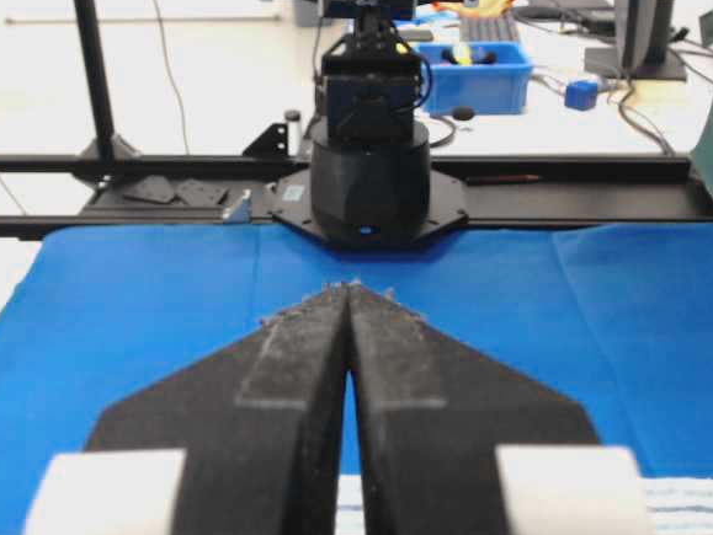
Relative to the surface at 648,369, how far back does the surface at 299,119 sit? Roughly is fine.
Answer:
35 centimetres
How far would I have to move to get from the surface at 648,369 to the surface at 588,220 in a straight line? Roughly is fine.
Answer:
25 centimetres
Find the distance between the surface at 317,140 and the camera. Roughly is fine.
Answer:
77 centimetres
